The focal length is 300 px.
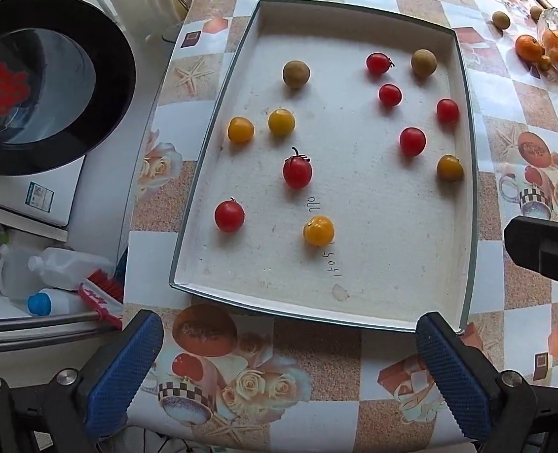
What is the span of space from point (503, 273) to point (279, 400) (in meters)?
0.215

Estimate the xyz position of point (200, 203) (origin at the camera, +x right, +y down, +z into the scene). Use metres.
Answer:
(-0.061, -0.018, 0.230)

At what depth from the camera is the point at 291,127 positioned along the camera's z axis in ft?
0.779

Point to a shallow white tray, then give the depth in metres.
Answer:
(389, 21), 0.245 metres

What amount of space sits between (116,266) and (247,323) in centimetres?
72.4

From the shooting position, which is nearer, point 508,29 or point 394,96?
point 394,96

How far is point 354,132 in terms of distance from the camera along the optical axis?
0.242 m

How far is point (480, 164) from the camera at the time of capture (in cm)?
23.1

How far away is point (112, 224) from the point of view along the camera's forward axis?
83.1 centimetres

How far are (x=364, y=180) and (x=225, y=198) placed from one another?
112mm

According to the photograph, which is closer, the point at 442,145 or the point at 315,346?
the point at 315,346

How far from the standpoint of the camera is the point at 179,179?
0.823ft

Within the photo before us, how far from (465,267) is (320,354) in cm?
12.5

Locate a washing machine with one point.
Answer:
(14, 86)

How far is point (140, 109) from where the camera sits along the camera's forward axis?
928mm

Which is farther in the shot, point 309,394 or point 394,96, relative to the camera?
point 394,96

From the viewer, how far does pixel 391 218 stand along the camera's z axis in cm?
22.5

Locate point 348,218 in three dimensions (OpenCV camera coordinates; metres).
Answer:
(0.052, -0.006, 0.227)

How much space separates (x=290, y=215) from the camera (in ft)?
0.761
